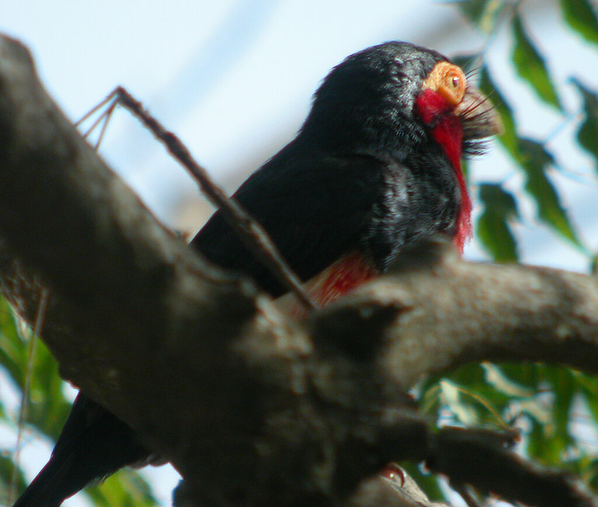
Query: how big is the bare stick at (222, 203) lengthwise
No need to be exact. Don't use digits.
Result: one hundred three millimetres
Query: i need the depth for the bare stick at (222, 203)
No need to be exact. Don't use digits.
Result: three hundred eighty-nine millimetres
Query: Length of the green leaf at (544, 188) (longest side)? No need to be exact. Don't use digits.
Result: sixty-four millimetres
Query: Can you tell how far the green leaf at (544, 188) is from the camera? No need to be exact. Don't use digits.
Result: six hundred three millimetres
